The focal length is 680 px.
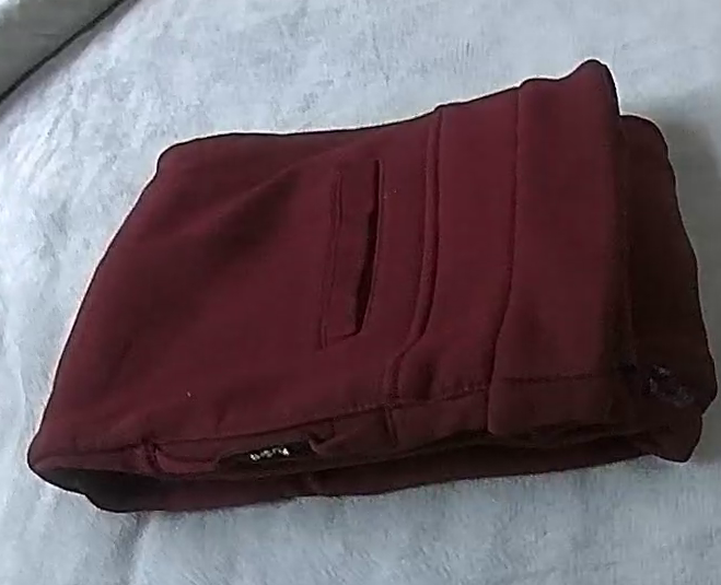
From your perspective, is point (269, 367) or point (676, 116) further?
point (676, 116)

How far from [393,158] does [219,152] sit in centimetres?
11.7

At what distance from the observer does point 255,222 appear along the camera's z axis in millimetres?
333

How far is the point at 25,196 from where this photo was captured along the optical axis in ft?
1.862

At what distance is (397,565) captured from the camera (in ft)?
0.839

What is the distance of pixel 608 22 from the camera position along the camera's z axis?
427 millimetres

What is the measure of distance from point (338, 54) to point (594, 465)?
15.42 inches

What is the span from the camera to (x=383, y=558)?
26.0 cm

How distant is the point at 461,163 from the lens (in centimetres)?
29.5

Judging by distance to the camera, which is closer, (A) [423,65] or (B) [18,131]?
(A) [423,65]

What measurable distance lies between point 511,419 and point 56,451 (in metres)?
0.204

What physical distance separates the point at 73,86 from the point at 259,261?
506mm

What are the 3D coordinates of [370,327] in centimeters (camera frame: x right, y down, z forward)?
(0.4, 1.3, 25.9)

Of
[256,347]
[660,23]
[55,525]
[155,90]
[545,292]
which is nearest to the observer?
[545,292]

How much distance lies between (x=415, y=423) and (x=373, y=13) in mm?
424

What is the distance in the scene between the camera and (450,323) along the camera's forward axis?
239mm

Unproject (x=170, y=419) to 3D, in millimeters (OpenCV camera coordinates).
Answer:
(-79, 48, 266)

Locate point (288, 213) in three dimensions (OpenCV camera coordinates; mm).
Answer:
(-36, -39, 330)

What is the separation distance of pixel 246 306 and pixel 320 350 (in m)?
0.055

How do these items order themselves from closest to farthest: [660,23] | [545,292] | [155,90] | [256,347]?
[545,292]
[256,347]
[660,23]
[155,90]

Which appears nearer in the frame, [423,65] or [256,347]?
[256,347]

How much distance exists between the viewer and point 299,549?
0.277m

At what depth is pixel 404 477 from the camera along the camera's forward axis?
0.858 ft
